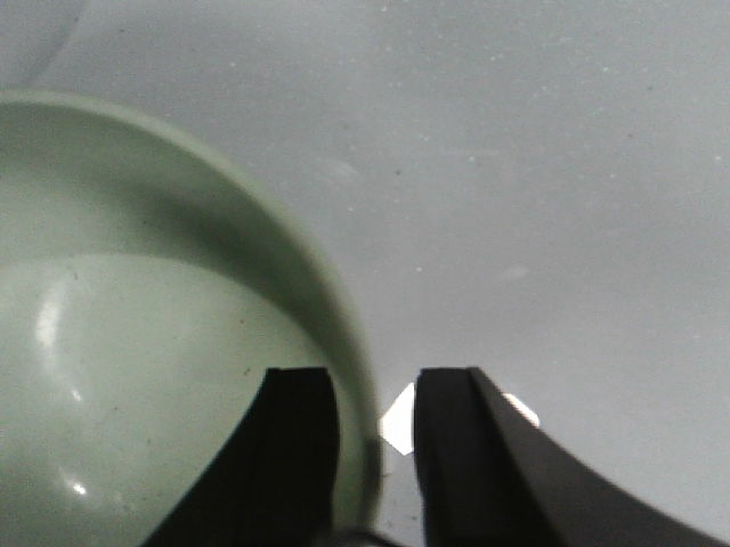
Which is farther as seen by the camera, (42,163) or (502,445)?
(42,163)

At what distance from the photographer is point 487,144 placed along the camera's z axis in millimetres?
149

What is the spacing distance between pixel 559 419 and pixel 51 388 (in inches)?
5.53

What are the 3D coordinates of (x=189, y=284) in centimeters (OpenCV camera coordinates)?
(-4.8, 0.7, 15.7)

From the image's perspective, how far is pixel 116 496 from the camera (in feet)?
0.507

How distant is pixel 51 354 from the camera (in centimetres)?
15.7

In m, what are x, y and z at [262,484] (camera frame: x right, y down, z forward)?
(-0.014, 0.031, 0.078)

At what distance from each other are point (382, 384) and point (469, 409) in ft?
0.218

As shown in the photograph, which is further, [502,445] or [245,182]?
[245,182]

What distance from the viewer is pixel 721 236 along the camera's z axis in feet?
0.472

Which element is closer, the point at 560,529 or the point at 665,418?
the point at 560,529

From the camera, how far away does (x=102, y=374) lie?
15.9cm

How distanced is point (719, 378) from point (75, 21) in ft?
0.661

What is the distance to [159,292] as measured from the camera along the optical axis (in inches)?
6.21

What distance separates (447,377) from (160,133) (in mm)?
105

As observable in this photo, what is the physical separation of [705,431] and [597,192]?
70 millimetres

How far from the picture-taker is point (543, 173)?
14.8 cm

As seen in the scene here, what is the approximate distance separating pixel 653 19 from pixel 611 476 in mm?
120

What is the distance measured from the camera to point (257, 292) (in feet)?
0.513

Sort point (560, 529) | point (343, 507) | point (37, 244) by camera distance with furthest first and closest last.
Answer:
point (37, 244) → point (343, 507) → point (560, 529)

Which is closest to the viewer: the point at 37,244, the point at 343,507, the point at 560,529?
the point at 560,529

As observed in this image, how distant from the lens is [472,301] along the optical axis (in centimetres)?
15.5

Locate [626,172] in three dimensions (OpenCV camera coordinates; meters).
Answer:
(0.068, -0.022, 0.145)
